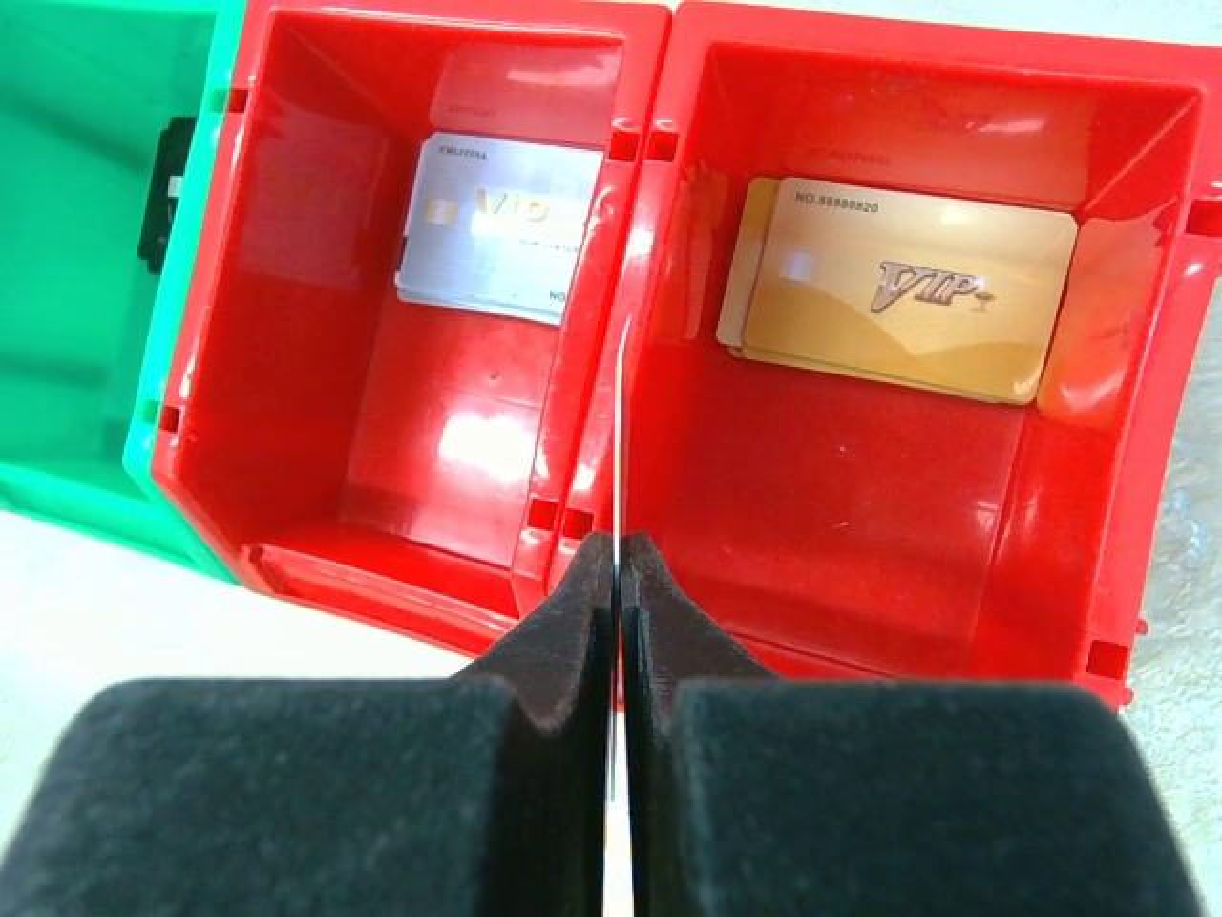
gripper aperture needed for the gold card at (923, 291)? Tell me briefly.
Maybe 0.055 m.

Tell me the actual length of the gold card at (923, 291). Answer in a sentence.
I make the gold card at (923, 291) about 0.085 m.

